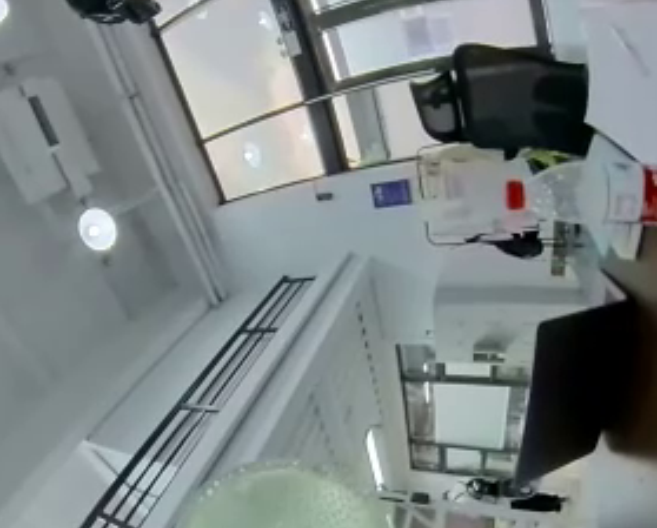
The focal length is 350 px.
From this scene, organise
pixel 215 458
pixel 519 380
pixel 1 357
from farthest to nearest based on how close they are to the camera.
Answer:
pixel 519 380 > pixel 1 357 > pixel 215 458

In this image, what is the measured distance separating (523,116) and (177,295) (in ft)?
17.297

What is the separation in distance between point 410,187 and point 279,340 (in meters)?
2.234

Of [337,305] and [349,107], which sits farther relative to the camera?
[349,107]

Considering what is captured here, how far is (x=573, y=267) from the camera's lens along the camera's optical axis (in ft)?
11.389

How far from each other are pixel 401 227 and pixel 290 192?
141.0cm

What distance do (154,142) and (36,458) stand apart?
165.65 inches

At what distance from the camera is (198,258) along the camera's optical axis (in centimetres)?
499.9

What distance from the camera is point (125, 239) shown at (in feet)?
16.032

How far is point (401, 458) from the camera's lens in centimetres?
567.3

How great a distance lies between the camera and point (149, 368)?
4066 mm

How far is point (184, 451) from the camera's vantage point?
8.446ft

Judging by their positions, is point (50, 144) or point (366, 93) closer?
point (50, 144)

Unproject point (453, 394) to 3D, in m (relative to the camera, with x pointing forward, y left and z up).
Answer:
(4.938, -1.908, -1.839)

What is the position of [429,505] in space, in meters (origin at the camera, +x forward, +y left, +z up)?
(1.521, -0.568, -1.200)

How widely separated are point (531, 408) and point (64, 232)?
16.956ft

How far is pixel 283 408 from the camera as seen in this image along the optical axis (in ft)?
7.827

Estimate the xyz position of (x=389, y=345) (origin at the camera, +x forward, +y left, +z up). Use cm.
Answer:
(490.3, -87.5, -110.2)

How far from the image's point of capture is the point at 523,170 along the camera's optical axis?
328.2cm

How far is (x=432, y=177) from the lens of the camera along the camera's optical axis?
364.1 cm

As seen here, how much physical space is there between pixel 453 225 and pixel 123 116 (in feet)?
13.890

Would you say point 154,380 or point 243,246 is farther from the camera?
point 243,246

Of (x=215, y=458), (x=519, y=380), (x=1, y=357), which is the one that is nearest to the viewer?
(x=215, y=458)
